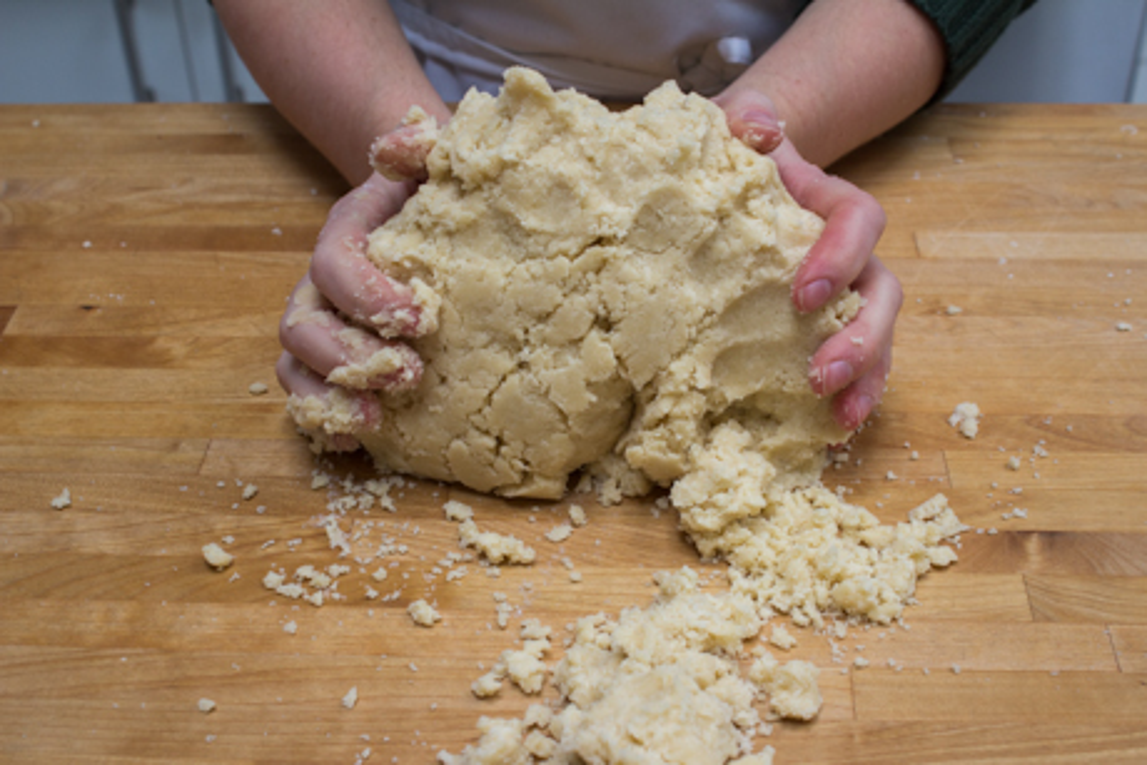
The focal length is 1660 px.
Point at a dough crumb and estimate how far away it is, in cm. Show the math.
Location: (494, 544)
Edges: (460, 532), (532, 559)
Size in the image = sqrt((532 - 460)^2 + (559 - 532)^2) = 77 px
True size: about 2.5 cm
Depth = focal length * true size / size in the image = 1660 * 2.5 / 77 = 53.9 cm
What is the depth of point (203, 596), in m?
0.53
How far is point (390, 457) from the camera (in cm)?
56.3
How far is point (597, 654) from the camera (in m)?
0.50
